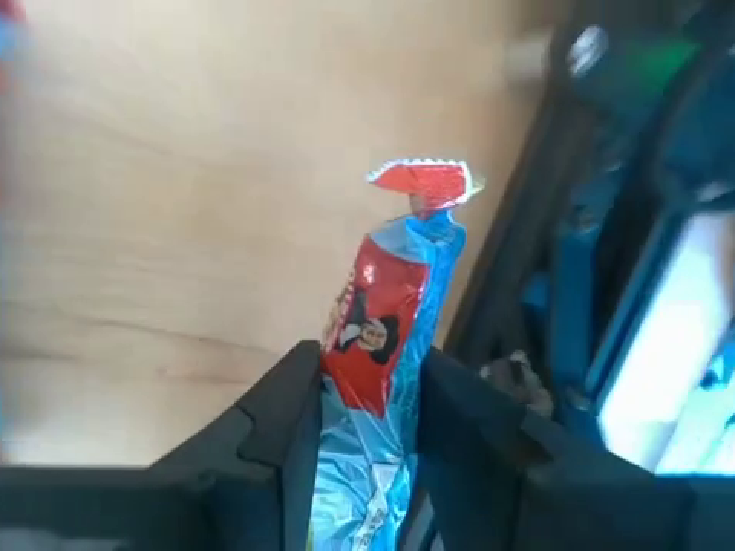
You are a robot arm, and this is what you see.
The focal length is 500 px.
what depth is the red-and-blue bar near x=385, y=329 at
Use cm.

8.7

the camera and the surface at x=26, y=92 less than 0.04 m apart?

No.

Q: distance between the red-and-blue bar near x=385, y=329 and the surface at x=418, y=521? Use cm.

10.3

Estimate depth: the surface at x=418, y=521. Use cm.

16.1

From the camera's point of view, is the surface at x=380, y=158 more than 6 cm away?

Yes.

